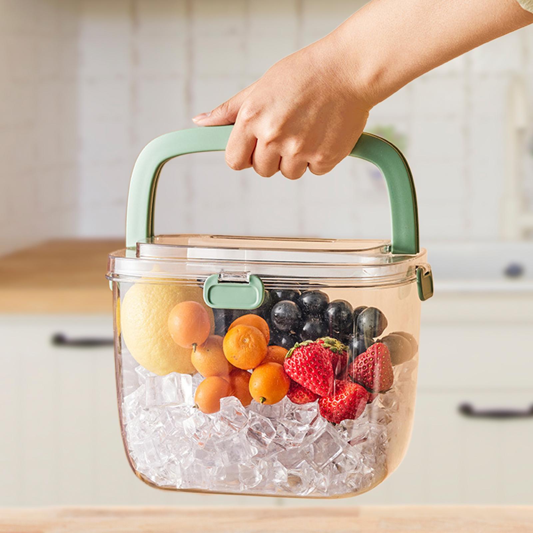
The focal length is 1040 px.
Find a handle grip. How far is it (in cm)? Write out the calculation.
Pixel: (220, 141)
Edge pixels: (132, 175), (413, 190)
Size in pixels = √((413 - 132)² + (190 - 175)²) = 281 px
Actual size ≈ 18.8 cm
Depth = focal length · actual size / size in pixels = 1040 · 18.8 / 281 = 69.6 cm
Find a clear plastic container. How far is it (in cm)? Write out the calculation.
Pixel: (236, 329)
Edge pixels: (116, 332), (417, 361)
Size in pixels = √((417 - 116)² + (361 - 332)²) = 302 px
Actual size ≈ 19.0 cm
Depth = focal length · actual size / size in pixels = 1040 · 19.0 / 302 = 65.4 cm
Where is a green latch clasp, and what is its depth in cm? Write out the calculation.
Pixel: (233, 291)
Edge pixels: (204, 290), (264, 291)
Size in pixels = √((264 - 204)² + (291 - 290)²) = 60 px
Actual size ≈ 3.7 cm
Depth = focal length · actual size / size in pixels = 1040 · 3.7 / 60 = 64.1 cm
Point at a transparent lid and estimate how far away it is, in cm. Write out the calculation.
Pixel: (265, 260)
Edge pixels: (109, 258), (422, 262)
Size in pixels = √((422 - 109)² + (262 - 258)²) = 313 px
Actual size ≈ 19.6 cm
Depth = focal length · actual size / size in pixels = 1040 · 19.6 / 313 = 65.1 cm
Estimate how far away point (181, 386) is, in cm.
65.5
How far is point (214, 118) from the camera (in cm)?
68.0
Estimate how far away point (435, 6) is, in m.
0.62
